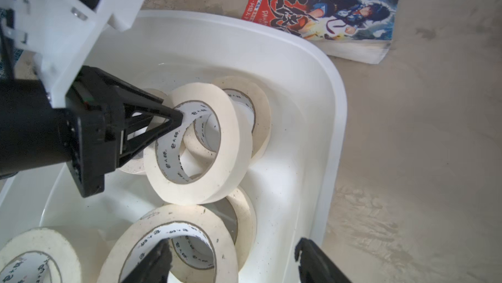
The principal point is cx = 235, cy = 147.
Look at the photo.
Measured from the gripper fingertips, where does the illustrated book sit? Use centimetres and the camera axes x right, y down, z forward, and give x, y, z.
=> (12.9, -22.9, 17.0)
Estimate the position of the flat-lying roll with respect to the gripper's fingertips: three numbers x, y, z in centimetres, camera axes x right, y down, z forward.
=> (-5.9, 1.2, 8.3)
